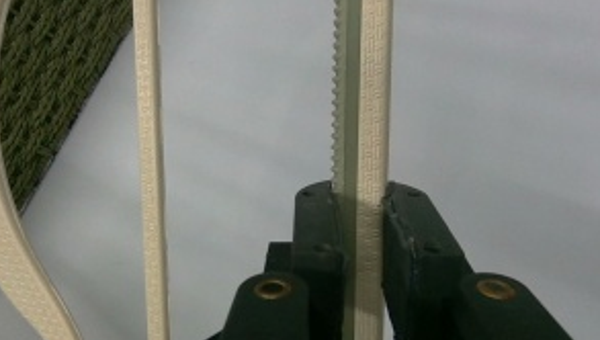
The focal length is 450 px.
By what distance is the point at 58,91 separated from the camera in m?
0.315

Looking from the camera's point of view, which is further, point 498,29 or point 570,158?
point 498,29

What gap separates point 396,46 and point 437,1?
3.1 cm

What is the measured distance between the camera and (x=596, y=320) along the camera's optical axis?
0.504ft

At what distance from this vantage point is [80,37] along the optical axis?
31.4 centimetres

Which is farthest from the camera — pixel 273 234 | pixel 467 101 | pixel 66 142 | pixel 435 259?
pixel 66 142

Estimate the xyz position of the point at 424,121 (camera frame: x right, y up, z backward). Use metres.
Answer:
(0.060, 0.023, -0.211)

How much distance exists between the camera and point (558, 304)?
6.34 inches

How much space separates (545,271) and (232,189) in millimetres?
159

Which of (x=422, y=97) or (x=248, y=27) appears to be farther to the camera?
(x=248, y=27)

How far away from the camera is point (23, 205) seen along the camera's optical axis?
32.6 cm

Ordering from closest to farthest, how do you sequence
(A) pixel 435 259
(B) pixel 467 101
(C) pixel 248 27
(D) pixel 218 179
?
(A) pixel 435 259 < (B) pixel 467 101 < (D) pixel 218 179 < (C) pixel 248 27

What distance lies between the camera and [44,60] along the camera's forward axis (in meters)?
0.302

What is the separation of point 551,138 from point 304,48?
142 millimetres

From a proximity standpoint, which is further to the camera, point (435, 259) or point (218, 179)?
point (218, 179)

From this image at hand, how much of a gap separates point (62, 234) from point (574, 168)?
0.301 metres

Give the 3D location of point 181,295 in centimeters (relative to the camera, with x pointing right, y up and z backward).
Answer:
(-6.4, -6.8, -24.1)

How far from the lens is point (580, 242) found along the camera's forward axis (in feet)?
0.541

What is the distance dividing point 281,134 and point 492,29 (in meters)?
0.118

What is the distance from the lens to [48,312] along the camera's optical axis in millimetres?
111

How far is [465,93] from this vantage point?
0.679 feet

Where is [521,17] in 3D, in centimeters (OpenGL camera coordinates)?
(10.4, 7.2, -20.7)

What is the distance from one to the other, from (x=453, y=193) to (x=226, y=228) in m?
0.120
